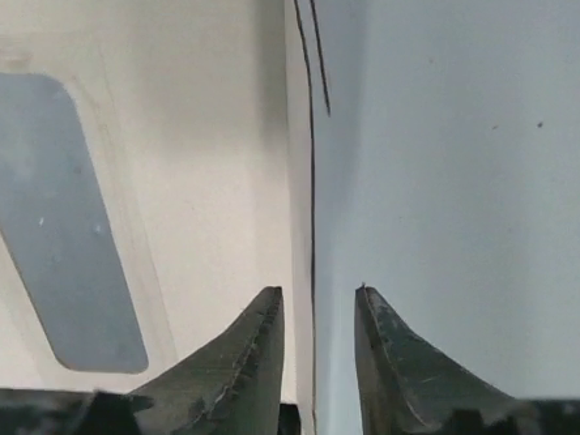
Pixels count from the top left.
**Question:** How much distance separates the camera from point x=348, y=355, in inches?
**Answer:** 13.1 inches

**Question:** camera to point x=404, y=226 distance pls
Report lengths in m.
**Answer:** 0.335 meters

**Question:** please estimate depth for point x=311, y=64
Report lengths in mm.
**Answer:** 349 millimeters

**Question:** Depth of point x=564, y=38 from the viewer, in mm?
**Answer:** 334 millimeters

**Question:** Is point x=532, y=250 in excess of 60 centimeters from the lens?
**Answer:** No

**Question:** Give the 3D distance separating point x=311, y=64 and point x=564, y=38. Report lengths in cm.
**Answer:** 15.5 centimeters

